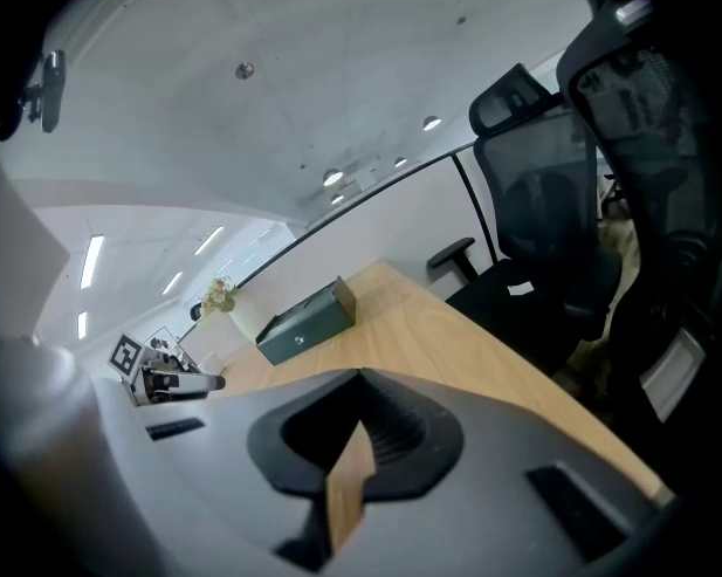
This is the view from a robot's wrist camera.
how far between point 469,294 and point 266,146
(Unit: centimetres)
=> 391.3
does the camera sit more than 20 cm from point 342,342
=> yes
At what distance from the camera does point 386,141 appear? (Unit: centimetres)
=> 421.3
